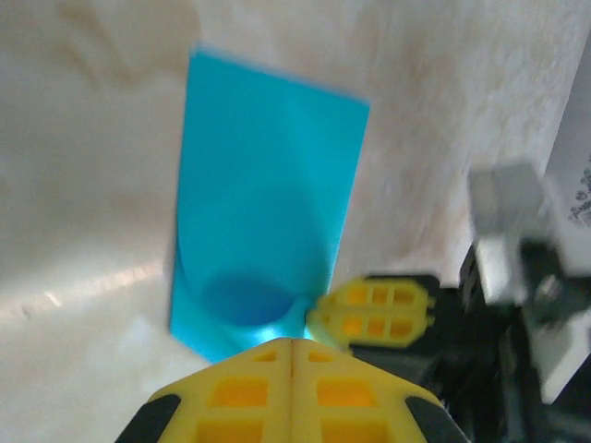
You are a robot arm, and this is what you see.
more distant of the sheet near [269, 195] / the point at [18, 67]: the sheet near [269, 195]
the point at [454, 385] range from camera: 160 mm
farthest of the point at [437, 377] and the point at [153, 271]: the point at [437, 377]
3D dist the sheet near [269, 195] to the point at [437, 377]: 109 mm
